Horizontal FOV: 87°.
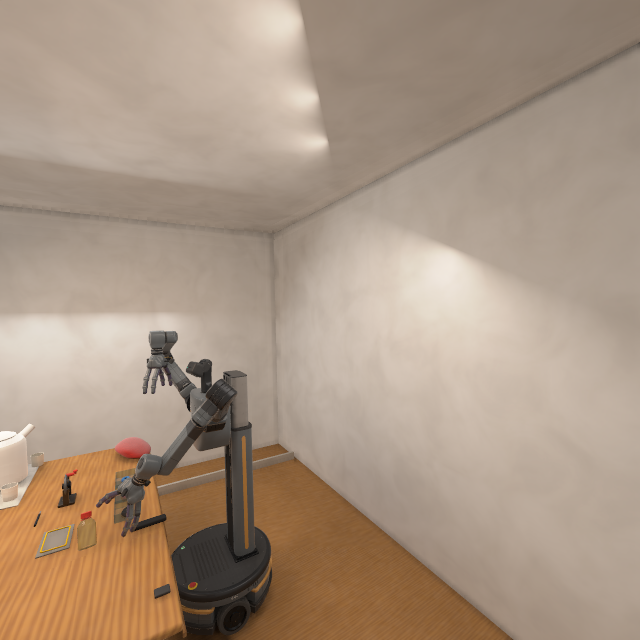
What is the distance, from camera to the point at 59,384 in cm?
309.6

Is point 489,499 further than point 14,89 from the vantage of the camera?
Yes

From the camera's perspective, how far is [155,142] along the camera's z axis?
1859 millimetres

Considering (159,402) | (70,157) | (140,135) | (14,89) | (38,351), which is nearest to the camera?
(14,89)

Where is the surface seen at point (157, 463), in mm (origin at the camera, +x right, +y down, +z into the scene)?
(-697, 615, 1429)

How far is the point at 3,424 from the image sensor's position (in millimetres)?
2902

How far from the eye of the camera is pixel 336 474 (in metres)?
3.087

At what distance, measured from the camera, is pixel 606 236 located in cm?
131.5

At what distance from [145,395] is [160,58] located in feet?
10.111

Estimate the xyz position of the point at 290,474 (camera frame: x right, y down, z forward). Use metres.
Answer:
(-0.304, 1.594, 3.438)

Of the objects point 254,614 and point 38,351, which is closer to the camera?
point 254,614

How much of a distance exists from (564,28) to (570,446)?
160.1 centimetres

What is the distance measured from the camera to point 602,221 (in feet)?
4.346

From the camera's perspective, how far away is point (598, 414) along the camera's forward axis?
1358 millimetres

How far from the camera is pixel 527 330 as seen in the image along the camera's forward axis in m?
1.585

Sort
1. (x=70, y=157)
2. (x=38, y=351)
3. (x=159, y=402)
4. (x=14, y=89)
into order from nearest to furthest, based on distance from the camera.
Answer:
(x=14, y=89) → (x=70, y=157) → (x=38, y=351) → (x=159, y=402)

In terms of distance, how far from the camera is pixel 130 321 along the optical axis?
3379 mm

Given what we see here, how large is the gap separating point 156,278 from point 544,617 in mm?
3839

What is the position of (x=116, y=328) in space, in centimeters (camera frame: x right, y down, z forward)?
(-202.7, 8.5, 331.8)

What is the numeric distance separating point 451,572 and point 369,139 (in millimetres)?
2597

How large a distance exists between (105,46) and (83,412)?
10.250 feet

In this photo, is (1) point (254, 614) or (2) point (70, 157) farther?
(2) point (70, 157)

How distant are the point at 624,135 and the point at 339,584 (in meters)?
2.670
